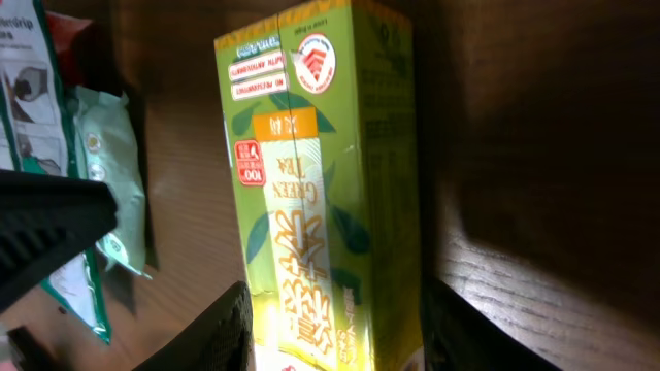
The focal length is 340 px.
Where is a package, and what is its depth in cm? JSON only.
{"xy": [315, 65], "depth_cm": 8.5}
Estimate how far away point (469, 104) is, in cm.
10.3
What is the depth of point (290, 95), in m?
0.091
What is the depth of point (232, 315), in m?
0.072
